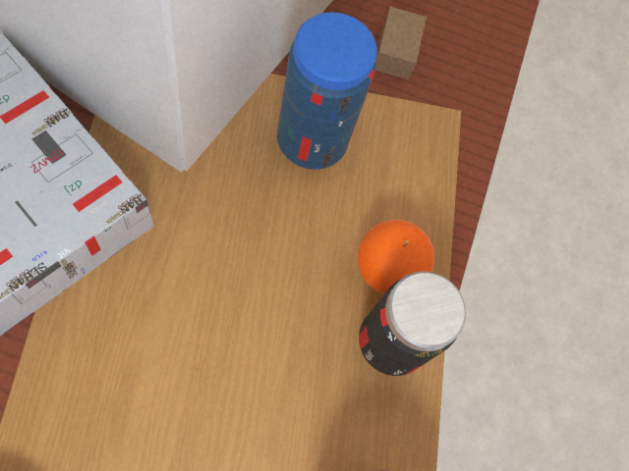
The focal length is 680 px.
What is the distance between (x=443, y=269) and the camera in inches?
25.22

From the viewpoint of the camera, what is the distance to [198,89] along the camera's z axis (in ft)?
1.800

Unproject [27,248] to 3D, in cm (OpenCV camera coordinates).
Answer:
(-22.6, 1.0, 53.5)

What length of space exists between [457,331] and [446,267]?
0.148m

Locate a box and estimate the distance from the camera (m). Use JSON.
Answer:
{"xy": [400, 43], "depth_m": 0.692}

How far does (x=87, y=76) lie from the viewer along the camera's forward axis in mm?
585

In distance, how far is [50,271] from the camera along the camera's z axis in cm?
53.9

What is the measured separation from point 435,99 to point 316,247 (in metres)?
0.212

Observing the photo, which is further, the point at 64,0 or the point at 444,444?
the point at 444,444

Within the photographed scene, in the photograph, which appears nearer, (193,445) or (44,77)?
(193,445)

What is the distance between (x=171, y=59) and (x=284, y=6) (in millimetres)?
171

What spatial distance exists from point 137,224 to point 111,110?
11.2 cm

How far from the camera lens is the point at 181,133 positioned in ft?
1.899

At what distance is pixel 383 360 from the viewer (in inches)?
21.97

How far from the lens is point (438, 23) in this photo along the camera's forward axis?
747mm

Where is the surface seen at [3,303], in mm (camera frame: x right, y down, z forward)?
(-239, 52, 524)

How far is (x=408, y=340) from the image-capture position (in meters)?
0.495

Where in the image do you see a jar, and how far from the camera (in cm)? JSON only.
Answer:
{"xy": [412, 323], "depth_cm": 49.9}

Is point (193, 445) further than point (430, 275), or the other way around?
point (193, 445)
